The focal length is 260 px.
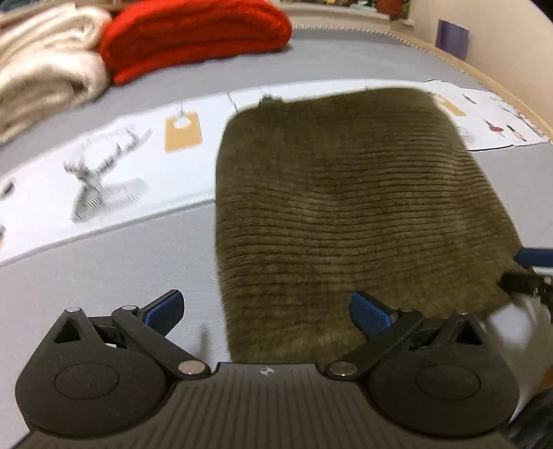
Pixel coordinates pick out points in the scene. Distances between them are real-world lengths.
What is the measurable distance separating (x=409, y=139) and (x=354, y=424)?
0.243 meters

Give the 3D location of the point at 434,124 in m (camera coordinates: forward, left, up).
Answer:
(0.217, -0.177, 0.115)

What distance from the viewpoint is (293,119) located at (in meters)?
0.213

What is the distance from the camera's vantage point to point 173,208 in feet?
0.895

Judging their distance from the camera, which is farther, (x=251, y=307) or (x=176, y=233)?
(x=176, y=233)

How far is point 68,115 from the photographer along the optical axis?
0.535 meters

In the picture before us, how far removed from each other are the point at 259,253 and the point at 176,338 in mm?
106

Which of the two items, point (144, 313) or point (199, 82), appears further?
point (199, 82)

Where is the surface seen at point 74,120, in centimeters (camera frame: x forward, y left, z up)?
(50.0, 52.8, 30.3)

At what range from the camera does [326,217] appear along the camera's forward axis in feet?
0.582

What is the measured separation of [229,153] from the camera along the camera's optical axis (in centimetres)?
19.2

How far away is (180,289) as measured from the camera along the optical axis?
21.1 centimetres

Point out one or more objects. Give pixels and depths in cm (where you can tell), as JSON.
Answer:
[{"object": "grey bed", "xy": [103, 276], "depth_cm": 22.0}, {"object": "beige wall", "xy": [498, 31]}]

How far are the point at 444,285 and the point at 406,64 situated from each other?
2.860 feet

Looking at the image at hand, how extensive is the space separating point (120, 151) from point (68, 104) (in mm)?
511

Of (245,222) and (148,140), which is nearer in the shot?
(245,222)

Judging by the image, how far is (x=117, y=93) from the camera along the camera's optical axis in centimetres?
57.4

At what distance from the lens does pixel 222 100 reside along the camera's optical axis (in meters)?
0.448
